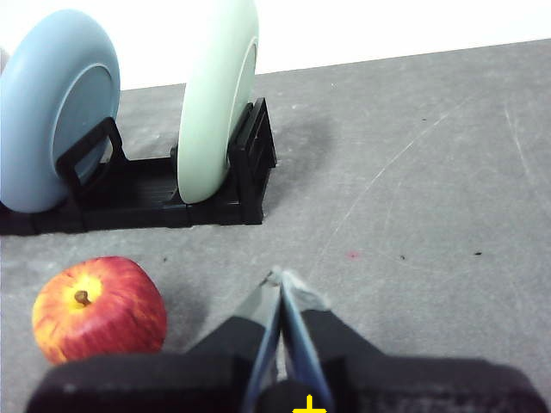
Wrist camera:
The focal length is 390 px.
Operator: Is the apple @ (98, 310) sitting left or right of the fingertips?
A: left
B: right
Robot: A
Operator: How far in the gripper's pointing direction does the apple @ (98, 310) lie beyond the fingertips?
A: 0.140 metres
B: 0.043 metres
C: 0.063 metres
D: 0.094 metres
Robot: C
